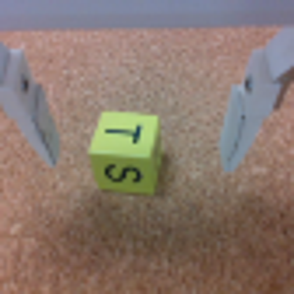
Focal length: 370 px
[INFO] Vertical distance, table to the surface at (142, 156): 3cm
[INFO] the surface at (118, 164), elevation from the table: 3cm
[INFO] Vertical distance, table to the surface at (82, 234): 0cm
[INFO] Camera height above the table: 18cm
